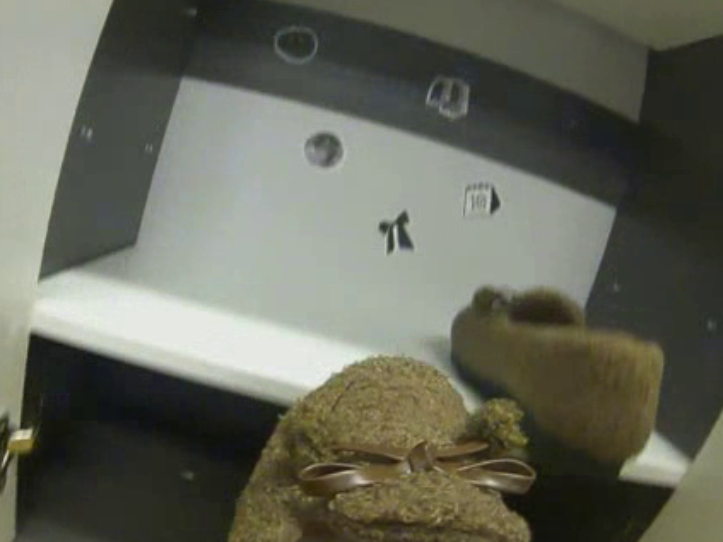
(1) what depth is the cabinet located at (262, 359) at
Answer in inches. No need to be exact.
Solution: 13 in
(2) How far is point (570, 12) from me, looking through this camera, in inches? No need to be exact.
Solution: 21 in
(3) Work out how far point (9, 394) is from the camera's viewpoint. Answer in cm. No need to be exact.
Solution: 28 cm
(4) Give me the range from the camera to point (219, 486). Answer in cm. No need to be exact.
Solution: 51 cm
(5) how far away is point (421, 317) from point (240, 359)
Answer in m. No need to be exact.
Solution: 0.33 m
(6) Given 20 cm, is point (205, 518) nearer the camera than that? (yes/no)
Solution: no
